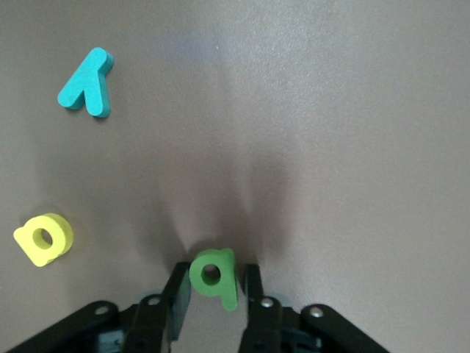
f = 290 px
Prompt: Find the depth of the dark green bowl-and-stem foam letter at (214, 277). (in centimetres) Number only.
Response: 15.8

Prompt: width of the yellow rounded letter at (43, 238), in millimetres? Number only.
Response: 26

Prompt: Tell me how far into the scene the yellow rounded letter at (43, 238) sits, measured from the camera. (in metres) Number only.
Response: 0.158

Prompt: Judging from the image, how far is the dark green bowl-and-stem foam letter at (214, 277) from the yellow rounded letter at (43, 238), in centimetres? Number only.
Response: 9.8

